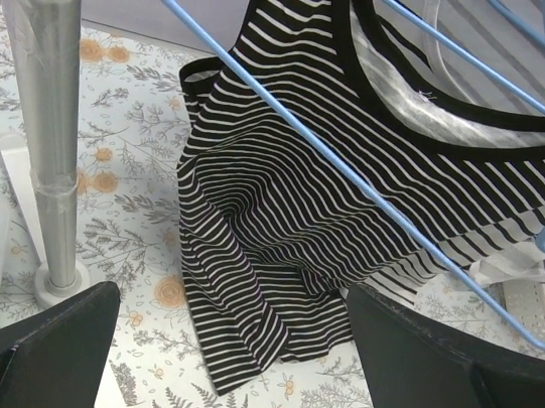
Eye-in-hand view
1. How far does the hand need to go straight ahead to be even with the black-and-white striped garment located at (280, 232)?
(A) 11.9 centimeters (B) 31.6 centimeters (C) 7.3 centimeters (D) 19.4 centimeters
(D)
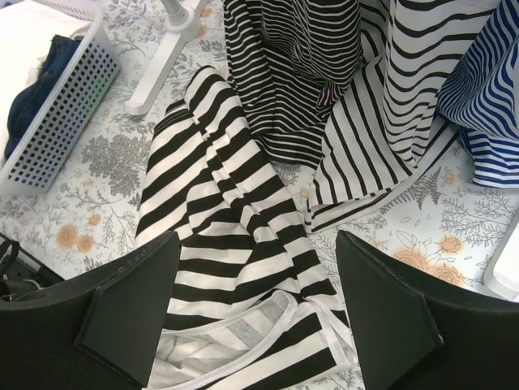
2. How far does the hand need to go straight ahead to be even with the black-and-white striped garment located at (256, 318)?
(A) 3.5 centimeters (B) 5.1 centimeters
(B)
